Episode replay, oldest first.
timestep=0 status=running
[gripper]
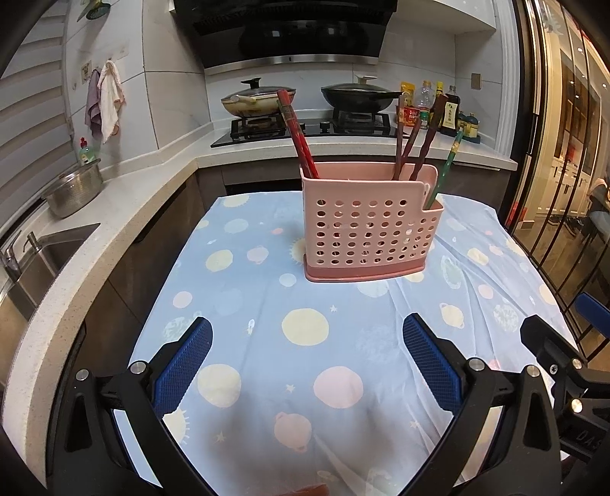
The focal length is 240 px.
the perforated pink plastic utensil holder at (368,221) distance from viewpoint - 26.0cm
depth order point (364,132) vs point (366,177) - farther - point (364,132)
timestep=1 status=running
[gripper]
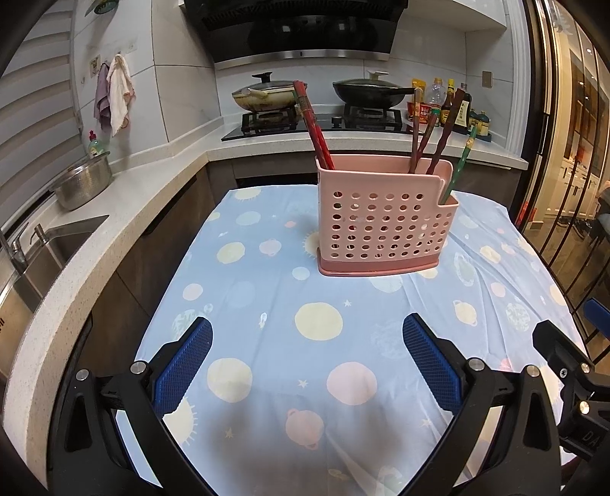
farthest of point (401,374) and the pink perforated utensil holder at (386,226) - the pink perforated utensil holder at (386,226)
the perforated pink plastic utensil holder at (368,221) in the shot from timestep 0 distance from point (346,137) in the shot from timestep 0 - 60.7cm
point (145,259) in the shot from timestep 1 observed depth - 41.8cm
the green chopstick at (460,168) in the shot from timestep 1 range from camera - 26.0cm
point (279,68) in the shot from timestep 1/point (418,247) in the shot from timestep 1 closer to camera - point (418,247) in the shot from timestep 1
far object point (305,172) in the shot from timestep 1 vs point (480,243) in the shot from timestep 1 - point (305,172) in the shot from timestep 1
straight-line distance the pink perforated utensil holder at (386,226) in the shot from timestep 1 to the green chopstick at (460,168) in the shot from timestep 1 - 14.7cm
